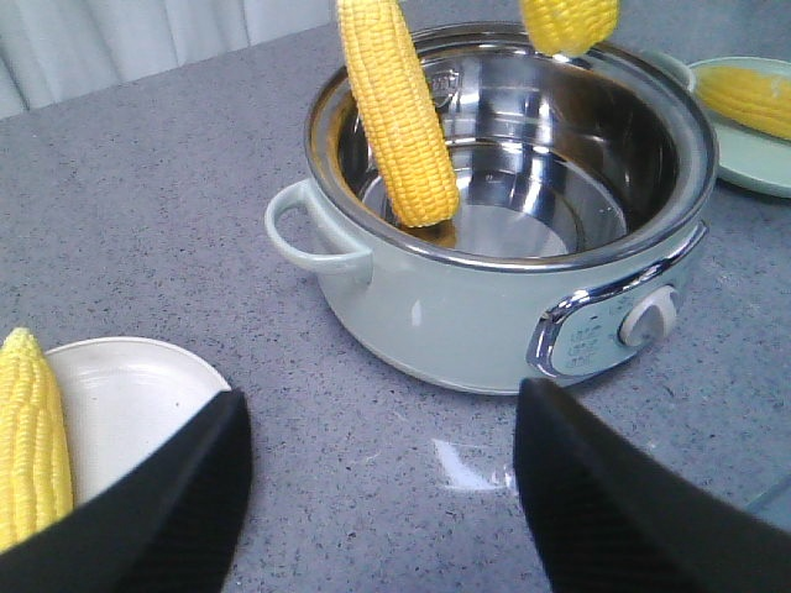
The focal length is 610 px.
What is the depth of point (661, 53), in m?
0.652
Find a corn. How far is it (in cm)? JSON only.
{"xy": [391, 93], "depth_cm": 38.0}
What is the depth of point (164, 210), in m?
0.505
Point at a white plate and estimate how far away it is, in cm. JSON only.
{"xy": [132, 389], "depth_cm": 39.7}
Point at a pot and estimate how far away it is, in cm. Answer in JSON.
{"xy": [556, 274], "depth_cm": 29.1}
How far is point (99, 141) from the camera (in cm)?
56.7
